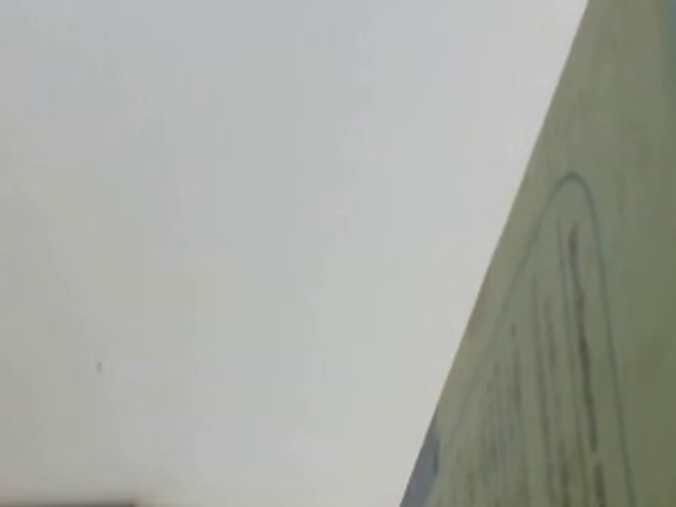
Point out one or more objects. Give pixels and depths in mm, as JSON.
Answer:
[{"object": "book", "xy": [578, 483], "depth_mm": 154}]

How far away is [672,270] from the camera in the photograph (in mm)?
130

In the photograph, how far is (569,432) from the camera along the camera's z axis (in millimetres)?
159

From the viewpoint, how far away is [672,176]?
0.436ft

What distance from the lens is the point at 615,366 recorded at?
145 mm

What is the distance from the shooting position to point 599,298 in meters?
0.153
